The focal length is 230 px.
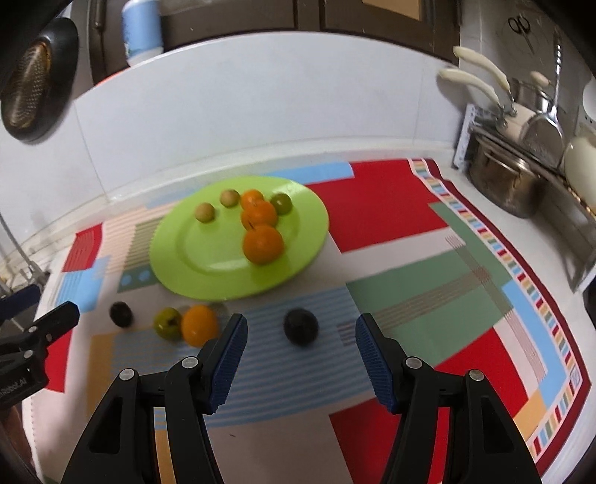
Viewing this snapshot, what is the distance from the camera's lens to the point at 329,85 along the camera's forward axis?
0.910 feet

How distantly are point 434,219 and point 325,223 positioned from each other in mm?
167

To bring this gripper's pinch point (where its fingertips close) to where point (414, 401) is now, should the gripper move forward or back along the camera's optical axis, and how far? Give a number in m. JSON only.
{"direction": "back", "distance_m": 0.076}

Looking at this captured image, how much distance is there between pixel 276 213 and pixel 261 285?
97 millimetres

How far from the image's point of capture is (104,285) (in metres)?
0.216

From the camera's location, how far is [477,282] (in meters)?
0.205

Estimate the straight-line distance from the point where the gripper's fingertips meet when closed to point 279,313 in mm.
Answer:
70

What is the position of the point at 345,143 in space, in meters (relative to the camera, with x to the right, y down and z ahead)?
(0.075, -0.191, 0.353)

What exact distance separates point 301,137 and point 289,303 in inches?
10.50

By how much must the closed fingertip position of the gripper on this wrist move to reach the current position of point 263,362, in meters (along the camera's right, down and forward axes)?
(-0.031, 0.046, 0.034)

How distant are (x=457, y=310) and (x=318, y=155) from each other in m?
0.298

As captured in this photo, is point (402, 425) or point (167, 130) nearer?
point (402, 425)

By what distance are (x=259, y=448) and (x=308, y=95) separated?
41.2 centimetres

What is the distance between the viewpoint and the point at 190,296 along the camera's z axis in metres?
0.186

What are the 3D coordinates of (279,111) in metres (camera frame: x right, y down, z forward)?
(-0.033, -0.216, 0.293)

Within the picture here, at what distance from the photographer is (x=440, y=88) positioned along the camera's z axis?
29.6cm

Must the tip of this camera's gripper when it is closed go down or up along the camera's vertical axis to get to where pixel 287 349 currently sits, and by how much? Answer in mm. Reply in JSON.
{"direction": "down", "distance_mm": 37}

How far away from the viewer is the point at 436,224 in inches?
10.87

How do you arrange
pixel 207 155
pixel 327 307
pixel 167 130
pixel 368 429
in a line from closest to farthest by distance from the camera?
pixel 368 429
pixel 327 307
pixel 167 130
pixel 207 155

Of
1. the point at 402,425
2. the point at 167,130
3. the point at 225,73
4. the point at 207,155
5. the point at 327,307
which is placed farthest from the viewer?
the point at 207,155

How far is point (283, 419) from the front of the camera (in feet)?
0.433

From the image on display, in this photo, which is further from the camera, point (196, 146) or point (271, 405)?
point (196, 146)

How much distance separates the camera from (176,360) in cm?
16.1

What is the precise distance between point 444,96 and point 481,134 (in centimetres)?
10.6

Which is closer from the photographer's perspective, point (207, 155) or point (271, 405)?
point (271, 405)

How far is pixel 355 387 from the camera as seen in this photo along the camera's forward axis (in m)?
0.147

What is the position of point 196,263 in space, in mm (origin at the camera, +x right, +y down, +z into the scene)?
(-115, 7, 233)
